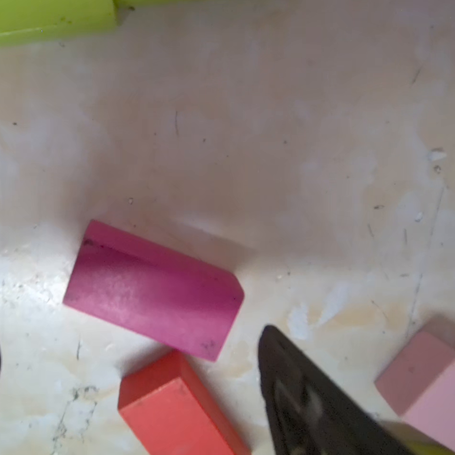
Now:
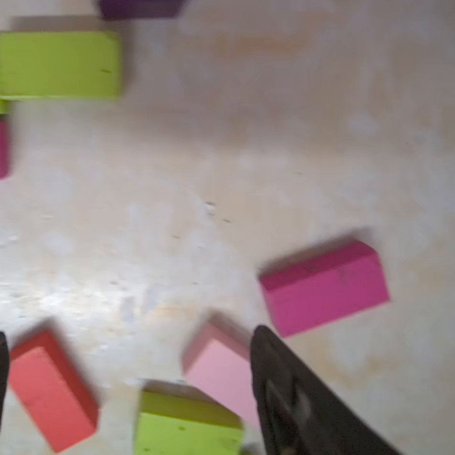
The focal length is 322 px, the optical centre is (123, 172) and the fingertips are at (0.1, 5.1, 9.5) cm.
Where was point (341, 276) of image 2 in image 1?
out of view
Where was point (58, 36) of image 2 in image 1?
out of view
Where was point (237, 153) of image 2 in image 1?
out of view
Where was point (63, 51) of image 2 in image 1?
out of view
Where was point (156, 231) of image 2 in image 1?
[345, 199]
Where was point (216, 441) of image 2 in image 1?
out of view
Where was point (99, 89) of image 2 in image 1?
out of view
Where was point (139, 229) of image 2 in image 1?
[318, 199]
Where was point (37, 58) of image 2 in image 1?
out of view
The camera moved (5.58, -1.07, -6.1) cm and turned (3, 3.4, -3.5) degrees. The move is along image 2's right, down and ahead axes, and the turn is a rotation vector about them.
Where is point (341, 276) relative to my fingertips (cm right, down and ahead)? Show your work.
Same point in image 1: out of view, so can't triangulate
Depth by eye ≈ 17.2 cm
Right of the camera ≈ 11.7 cm
Down from the camera ≈ 5.2 cm
Offset = (right, down, depth) - fingertips = (11.7, 5.2, 17.2) - (0.1, 5.1, 9.5) = (11.6, 0.1, 7.7) cm
Between the fingers? no
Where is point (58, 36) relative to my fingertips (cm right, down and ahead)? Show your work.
Same point in image 1: out of view, so can't triangulate
Depth by eye ≈ 15.5 cm
Right of the camera ≈ -3.1 cm
Down from the camera ≈ -6.1 cm
Offset = (right, down, depth) - fingertips = (-3.1, -6.1, 15.5) - (0.1, 5.1, 9.5) = (-3.2, -11.2, 6.0) cm
Between the fingers? no
